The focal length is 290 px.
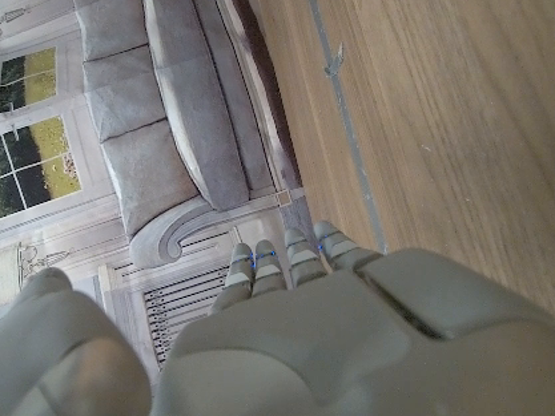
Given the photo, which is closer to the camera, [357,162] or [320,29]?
[357,162]

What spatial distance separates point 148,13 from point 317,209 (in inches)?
21.89

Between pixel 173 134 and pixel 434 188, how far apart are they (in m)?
0.489

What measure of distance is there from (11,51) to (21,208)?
0.355 meters

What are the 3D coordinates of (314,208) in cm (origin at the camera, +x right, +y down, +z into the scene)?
(5.9, 0.1, 52.7)

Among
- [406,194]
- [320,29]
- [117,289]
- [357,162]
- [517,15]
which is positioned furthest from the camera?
[117,289]

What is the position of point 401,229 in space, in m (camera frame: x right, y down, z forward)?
(0.098, 0.017, 0.264)

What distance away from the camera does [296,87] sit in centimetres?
48.7

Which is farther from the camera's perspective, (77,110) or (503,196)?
(77,110)

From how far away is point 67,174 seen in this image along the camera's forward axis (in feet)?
1.774

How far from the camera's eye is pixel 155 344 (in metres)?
0.502

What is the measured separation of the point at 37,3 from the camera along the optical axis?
24.79 inches

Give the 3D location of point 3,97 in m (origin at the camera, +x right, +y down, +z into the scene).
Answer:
(-0.578, -0.217, 0.539)

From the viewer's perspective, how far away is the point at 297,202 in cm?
58.5

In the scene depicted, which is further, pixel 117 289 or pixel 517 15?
pixel 117 289

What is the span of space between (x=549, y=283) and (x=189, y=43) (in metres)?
0.664

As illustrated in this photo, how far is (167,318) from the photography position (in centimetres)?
51.3

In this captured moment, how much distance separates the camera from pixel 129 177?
55.9 cm

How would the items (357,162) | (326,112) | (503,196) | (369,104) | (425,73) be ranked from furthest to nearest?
(326,112)
(357,162)
(369,104)
(425,73)
(503,196)

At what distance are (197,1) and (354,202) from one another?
1.912 feet

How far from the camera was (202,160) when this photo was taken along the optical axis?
576 millimetres

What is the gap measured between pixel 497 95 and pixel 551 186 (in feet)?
0.143

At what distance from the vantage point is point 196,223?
554 millimetres
